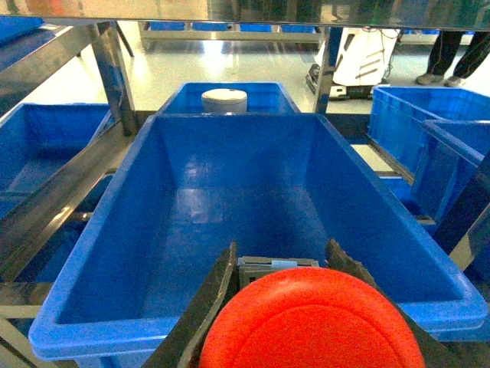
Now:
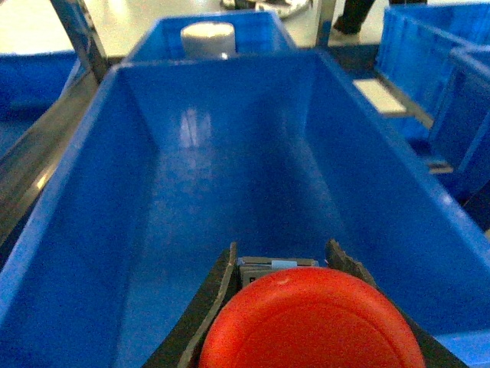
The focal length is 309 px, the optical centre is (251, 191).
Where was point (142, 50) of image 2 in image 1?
[171, 106]
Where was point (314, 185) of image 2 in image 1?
[311, 224]
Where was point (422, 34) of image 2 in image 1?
[404, 108]
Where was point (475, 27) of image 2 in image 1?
[449, 108]
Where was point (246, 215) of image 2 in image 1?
[251, 244]
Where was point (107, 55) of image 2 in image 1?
[135, 109]
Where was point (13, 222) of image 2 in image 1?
[43, 239]
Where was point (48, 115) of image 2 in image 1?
[83, 153]
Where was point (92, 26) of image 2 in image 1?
[127, 85]
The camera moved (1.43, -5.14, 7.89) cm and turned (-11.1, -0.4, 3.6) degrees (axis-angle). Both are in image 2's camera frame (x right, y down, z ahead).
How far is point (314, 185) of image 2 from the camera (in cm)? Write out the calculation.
In image 1: (311, 224)
Lens distortion: small
Without the rotation = (311, 224) rotated by (11.1, 0.4, -3.6) degrees = (313, 160)
Parallax in y = 160 - 185 = -25 px
Pixels from centre = 160 - 191 = -31 px
Depth = (focal length * move down - pixels from centre * move ahead) / parallax = (309 * (-5.14) - (-31) * 7.89) / (-25) = (-1588.26 - (-244.59)) / (-25) = -1343.67 / (-25) = 53.7 cm
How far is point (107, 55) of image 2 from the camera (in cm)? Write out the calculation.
In image 1: (135, 109)
Lens distortion: small
Without the rotation = (135, 109) rotated by (11.1, 0.4, -3.6) degrees = (122, 49)
Parallax in x = 122 - 107 = 15 px
Pixels from centre = 122 - 251 = -129 px
Depth = (focal length * move right - pixels from centre * move ahead) / parallax = (309 * 1.43 - (-129) * 7.89) / 15 = (441.87 - (-1017.81)) / 15 = 1459.68 / 15 = 97.3 cm
